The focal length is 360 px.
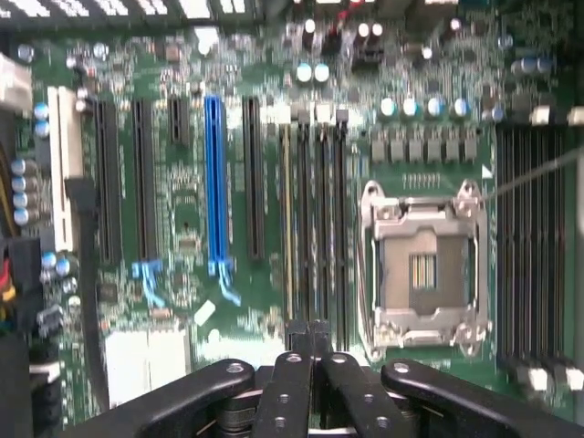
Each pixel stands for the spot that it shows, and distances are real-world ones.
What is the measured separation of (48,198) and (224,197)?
0.10 meters

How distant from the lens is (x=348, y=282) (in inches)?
8.10

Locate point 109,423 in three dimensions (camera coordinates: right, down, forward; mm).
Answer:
(-39, 43, 76)

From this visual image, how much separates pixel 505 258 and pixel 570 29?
0.448 ft

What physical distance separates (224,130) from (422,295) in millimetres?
146

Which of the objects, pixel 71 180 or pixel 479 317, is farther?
pixel 479 317

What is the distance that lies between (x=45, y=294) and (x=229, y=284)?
107 millimetres

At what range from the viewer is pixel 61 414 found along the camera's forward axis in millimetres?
209

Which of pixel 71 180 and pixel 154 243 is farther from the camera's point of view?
pixel 154 243

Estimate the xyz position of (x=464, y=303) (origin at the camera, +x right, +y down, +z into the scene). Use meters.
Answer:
(0.100, 0.046, 0.206)

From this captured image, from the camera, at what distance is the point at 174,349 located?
0.658 ft

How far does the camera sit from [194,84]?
0.20m

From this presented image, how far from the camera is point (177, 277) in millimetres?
206

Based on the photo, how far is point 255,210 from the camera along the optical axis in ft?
0.66

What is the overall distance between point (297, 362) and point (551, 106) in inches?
8.01

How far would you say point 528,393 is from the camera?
0.631 feet

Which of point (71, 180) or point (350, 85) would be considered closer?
point (71, 180)

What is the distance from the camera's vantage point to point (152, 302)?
0.677 feet

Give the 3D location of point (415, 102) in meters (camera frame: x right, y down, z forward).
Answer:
(0.071, -0.069, 0.204)

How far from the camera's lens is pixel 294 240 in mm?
204

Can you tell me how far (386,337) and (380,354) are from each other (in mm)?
13
